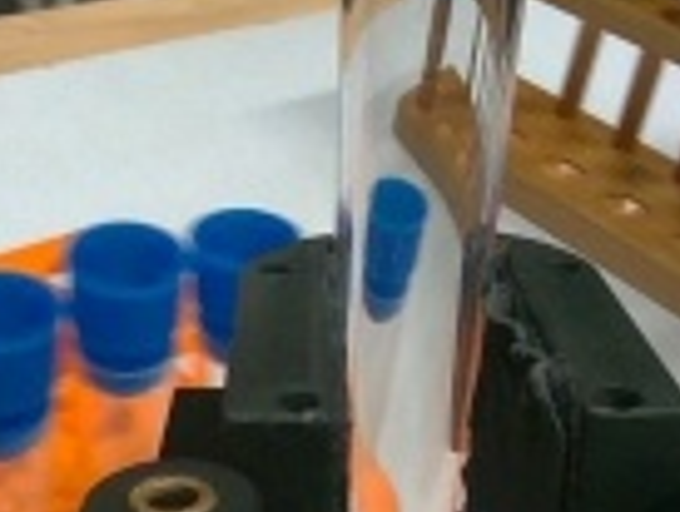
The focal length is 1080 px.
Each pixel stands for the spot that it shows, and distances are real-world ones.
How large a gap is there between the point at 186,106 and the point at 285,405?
0.371 metres

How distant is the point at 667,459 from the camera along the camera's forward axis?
0.247 feet

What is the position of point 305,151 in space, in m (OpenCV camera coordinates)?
(-0.014, -0.040, 0.423)

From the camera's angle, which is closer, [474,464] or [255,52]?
[474,464]

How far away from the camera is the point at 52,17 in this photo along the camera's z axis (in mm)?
545

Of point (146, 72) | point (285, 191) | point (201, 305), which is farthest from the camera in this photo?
point (146, 72)

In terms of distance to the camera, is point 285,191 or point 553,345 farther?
point 285,191

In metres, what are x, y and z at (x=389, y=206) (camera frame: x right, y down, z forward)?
(0.003, -0.003, 0.078)

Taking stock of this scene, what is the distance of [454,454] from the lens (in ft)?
0.294

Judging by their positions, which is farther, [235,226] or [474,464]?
[235,226]

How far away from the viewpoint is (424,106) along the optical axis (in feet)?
0.241

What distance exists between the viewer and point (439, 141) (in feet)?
0.245

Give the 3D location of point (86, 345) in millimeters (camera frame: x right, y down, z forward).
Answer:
(-33, 12, 140)

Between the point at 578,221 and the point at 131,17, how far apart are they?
0.281m

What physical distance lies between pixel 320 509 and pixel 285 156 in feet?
1.121

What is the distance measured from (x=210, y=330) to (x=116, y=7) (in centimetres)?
44.8

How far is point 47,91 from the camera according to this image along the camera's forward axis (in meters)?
0.432

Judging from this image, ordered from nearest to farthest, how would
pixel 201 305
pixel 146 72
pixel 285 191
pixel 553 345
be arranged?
pixel 553 345 < pixel 201 305 < pixel 285 191 < pixel 146 72

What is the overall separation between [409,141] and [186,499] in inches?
1.13

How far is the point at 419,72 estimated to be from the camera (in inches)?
2.84

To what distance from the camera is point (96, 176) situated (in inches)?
15.17

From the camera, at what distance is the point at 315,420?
0.251 feet
